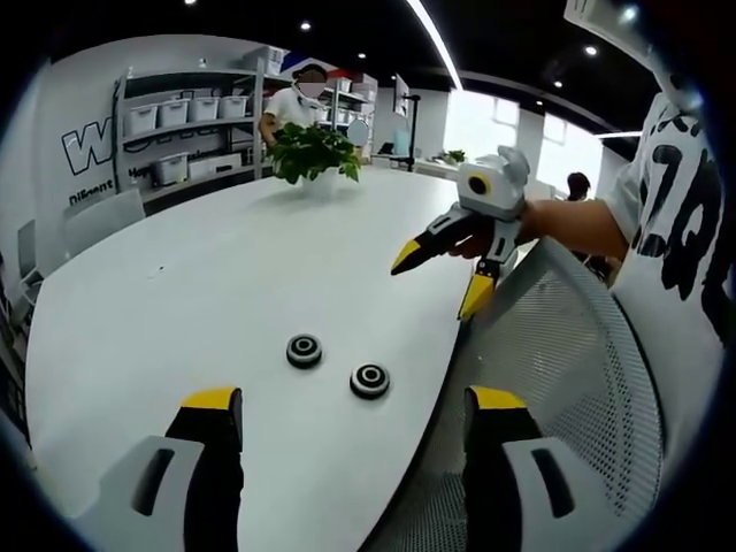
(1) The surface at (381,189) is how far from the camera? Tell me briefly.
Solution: 110.0 centimetres or so.
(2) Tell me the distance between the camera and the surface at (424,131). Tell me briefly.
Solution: Looks like 460.7 centimetres.
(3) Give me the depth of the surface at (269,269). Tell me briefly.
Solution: Depth: 44.7 centimetres.
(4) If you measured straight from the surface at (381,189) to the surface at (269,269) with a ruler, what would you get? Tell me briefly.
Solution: Roughly 81.7 centimetres.
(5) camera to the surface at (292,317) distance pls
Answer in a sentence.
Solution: The surface at (292,317) sits about 34.1 centimetres away.
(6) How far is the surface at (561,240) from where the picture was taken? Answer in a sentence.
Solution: The camera is 25.6 centimetres from the surface at (561,240).
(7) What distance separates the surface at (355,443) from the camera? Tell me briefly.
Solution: Somewhere near 19.8 centimetres.
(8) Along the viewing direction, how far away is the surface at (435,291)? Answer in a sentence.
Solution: It's 42.5 centimetres away.
